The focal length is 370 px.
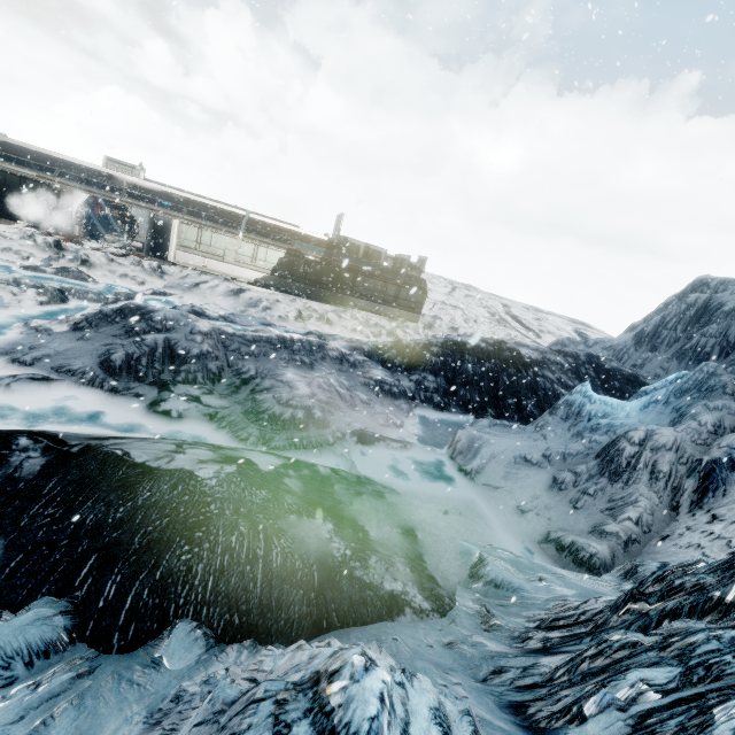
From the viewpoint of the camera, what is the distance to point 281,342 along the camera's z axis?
12500mm

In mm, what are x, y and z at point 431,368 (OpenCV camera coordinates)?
(2829, 25, 16312)

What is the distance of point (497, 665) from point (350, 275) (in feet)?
83.8

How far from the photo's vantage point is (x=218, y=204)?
2659 cm

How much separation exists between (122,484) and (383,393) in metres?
9.28

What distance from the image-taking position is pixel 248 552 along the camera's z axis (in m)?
4.77

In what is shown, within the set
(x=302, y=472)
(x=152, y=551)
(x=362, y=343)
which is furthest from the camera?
(x=362, y=343)

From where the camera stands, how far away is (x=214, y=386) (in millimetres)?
10141

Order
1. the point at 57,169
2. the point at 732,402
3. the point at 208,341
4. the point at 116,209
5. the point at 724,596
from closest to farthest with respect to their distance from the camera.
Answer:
the point at 724,596 < the point at 732,402 < the point at 208,341 < the point at 57,169 < the point at 116,209

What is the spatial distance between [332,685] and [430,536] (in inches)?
254

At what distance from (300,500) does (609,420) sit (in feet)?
29.4

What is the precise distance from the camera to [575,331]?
54688mm

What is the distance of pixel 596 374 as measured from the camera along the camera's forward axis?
69.7 ft

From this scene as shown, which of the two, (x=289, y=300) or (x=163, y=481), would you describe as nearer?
(x=163, y=481)

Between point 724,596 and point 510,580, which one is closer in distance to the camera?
point 724,596

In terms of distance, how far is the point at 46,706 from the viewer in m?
3.02

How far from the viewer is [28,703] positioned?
9.73ft

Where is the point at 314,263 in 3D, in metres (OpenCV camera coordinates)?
(-3.83, -7.46, 26.38)

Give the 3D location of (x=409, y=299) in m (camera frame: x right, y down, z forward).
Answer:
(3.29, -5.36, 28.83)

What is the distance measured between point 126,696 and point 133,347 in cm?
867

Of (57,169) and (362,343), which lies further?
(57,169)

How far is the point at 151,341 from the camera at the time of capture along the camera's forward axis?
10117mm

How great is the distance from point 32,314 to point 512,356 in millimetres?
19890
